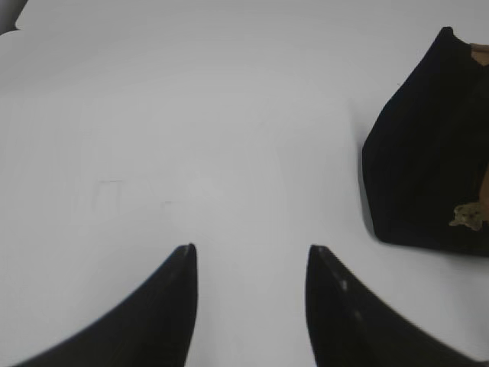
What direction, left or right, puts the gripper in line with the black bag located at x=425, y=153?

The black bag located at x=425, y=153? right.

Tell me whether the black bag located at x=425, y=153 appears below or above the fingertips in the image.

The black bag located at x=425, y=153 appears above the fingertips in the image.

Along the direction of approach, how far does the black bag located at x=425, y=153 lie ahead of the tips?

Looks like 0.238 m.

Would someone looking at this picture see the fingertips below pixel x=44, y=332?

No.

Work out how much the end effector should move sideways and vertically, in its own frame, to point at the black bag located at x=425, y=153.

It's 0.164 m right and 0.035 m down in the gripper's frame.

